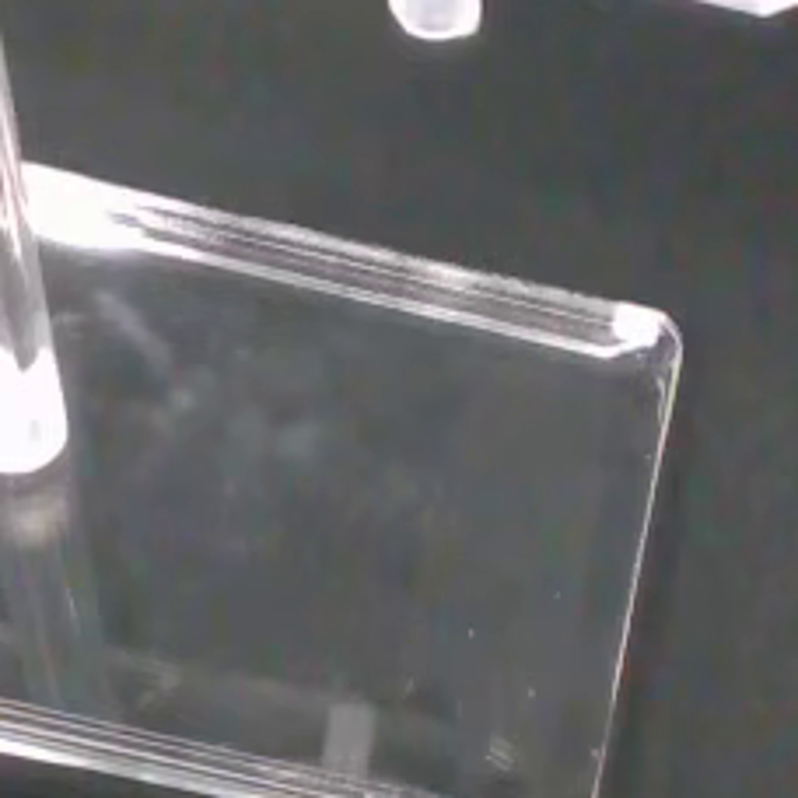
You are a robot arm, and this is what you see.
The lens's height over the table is 30.3 centimeters.
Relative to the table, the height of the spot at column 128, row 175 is 0.0 centimeters.
